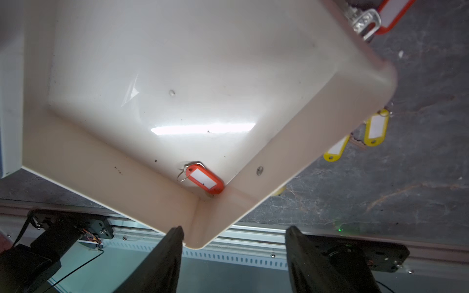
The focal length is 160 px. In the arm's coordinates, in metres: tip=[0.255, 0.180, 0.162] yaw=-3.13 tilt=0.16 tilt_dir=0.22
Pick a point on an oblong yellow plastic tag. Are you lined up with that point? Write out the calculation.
Oblong yellow plastic tag: pixel (377, 123)
Going straight down, the gripper lands at: (246, 153)
Error right in the image ≈ 0.154 m
Error up in the image ≈ 0.014 m
Image right, in the arm's axes = (cos(yaw), sin(yaw)) = (cos(-3.13), sin(-3.13)) = (-1.000, -0.012)
Image up, in the arm's axes = (-sin(yaw), cos(yaw)) = (0.012, -1.000)
Move = error right × image right + error up × image up = 0.154 × (-1.000, -0.012) + 0.014 × (0.012, -1.000) = (-0.154, -0.016) m
Goal = tip + move = (0.255, 0.180) + (-0.154, -0.016) = (0.101, 0.164) m
Length of the move = √((-0.154)² + (-0.016)²) = 0.155 m
Lined up (within 0.02 m)? 0.155 ≥ 0.02, so no
